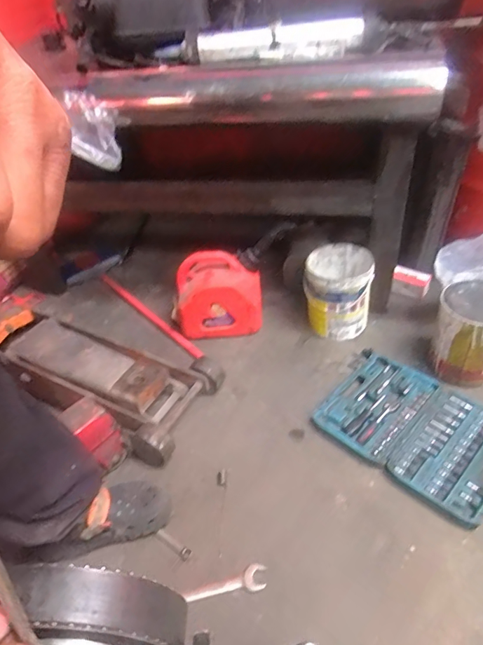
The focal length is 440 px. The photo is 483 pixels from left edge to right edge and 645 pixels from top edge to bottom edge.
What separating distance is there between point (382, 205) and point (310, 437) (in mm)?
586

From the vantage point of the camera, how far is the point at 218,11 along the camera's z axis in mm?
1086

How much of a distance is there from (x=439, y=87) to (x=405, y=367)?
0.616m

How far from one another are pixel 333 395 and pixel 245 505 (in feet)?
1.138

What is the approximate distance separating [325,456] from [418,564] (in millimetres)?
271

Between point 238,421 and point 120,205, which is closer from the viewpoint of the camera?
point 238,421

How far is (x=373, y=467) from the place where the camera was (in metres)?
0.901

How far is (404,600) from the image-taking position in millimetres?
720

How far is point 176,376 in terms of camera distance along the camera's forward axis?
3.604ft

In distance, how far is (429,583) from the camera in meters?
0.735

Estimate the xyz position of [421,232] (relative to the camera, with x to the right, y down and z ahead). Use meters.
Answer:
(0.548, -0.271, 1.335)

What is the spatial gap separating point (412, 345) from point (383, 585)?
66.7 centimetres

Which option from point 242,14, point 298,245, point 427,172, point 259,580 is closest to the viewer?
point 259,580

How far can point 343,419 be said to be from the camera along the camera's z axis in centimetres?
98.7

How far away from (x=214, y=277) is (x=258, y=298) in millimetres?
130

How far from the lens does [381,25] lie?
2.927 feet

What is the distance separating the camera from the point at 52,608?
20.5 centimetres

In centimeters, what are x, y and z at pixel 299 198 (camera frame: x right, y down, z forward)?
(15.2, -31.9, 116.0)

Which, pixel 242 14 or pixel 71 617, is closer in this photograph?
pixel 71 617

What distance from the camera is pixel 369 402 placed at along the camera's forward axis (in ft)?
3.371

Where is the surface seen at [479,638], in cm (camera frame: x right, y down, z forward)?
(38.6, 51.1, 66.9)

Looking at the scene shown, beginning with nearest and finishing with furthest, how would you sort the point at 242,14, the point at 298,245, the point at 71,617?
the point at 71,617
the point at 242,14
the point at 298,245

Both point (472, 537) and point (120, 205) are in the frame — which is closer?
point (472, 537)
